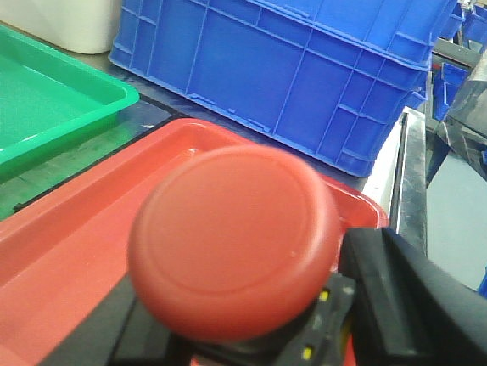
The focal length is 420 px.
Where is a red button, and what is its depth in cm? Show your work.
Location: (234, 238)
Edges: (159, 319), (310, 168)
Span in the image = sqrt((310 - 159)^2 + (319 - 168)^2) = 214 px
Physical span: about 4.0 cm
Distance from the camera = focal length * physical span / span in the image = 420 * 4.0 / 214 = 7.9 cm
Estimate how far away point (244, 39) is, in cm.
53.3
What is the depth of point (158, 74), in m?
0.596
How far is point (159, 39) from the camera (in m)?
0.574
